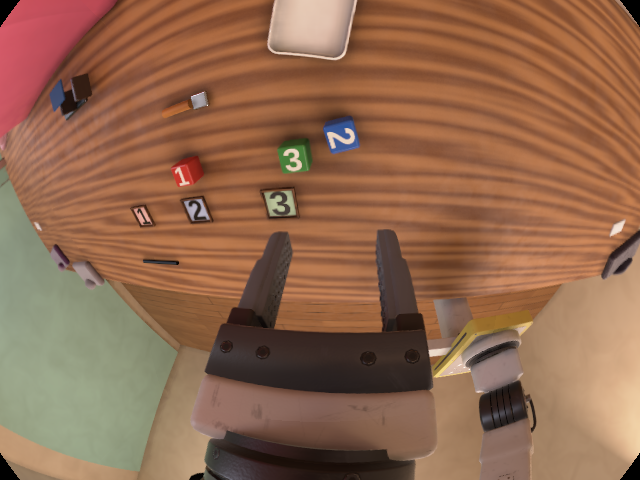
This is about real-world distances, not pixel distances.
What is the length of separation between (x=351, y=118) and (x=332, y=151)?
51 mm

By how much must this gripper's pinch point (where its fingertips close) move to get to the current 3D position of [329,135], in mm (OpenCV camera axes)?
(5, -133, 143)

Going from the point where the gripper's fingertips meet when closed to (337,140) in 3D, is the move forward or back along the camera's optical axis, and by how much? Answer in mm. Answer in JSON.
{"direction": "forward", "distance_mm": 146}

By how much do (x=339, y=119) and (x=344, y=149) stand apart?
4.4 cm

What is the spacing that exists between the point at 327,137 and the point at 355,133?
3.6cm

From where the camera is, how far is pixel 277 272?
0.108 meters

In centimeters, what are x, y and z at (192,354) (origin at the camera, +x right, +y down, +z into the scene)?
(-233.3, 209.6, 343.6)

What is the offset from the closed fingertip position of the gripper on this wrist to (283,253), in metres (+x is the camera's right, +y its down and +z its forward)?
(-0.026, 0.006, -0.012)

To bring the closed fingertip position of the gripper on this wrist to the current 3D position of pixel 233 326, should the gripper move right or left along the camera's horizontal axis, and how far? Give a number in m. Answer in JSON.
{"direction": "left", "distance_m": 0.037}

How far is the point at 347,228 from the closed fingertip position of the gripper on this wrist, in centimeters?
28.8

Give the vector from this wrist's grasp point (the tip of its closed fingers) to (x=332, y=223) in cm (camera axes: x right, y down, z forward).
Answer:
(1.5, -3.0, 28.0)

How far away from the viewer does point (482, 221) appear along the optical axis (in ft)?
1.208

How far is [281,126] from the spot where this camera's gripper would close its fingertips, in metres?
0.250

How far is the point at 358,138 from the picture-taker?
0.971ft

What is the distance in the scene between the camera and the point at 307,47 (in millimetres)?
227

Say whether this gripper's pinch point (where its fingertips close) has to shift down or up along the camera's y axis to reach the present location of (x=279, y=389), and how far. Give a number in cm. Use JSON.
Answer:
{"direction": "down", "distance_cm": 4.0}

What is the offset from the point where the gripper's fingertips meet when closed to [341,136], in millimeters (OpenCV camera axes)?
(20, -132, 142)

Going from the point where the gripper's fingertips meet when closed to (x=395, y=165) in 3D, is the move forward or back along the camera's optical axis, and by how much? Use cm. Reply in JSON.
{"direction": "forward", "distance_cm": 19.8}

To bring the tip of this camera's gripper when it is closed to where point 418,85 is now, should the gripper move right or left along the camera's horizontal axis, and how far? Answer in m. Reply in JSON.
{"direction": "right", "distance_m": 0.126}

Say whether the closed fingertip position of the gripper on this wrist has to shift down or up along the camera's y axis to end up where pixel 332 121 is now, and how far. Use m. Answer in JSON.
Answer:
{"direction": "up", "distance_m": 0.159}
